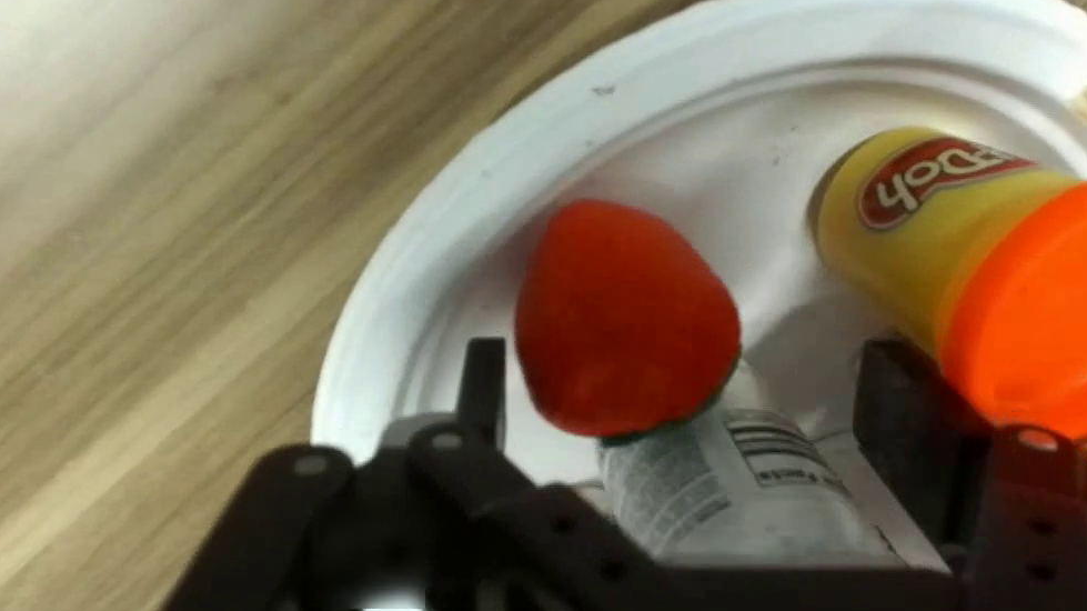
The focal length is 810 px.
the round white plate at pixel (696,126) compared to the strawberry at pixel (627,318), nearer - The strawberry
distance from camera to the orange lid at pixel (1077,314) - 0.140 m
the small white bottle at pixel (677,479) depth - 0.144 m
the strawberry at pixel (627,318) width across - 0.041 m
